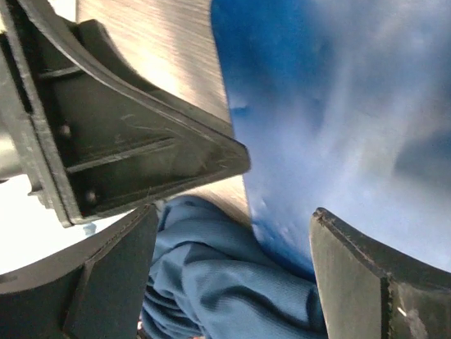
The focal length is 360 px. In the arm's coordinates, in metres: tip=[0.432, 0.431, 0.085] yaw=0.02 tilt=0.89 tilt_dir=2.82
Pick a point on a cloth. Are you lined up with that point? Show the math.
Cloth: at (223, 296)
Going straight down, the gripper lands at: (324, 156)
Gap right in the image ≈ -0.041 m
Gap up in the image ≈ -0.126 m
Image right, in the arm's axes = (cos(yaw), sin(yaw)) = (cos(0.02), sin(0.02)) = (1.000, 0.020)
Image up, in the arm's axes = (-sin(yaw), cos(yaw)) = (-0.020, 1.000)
Move = gap right * image right + gap up * image up = -0.041 * (1.000, 0.020) + (-0.126) * (-0.020, 1.000) = (-0.038, -0.127) m
Target = tip + move = (0.432, 0.431) + (-0.038, -0.127) = (0.394, 0.304) m
Length of the move = sqrt((-0.038)^2 + (-0.127)^2) = 0.133 m
Lined up (within 0.02 m)? 0.133 >= 0.02, so no
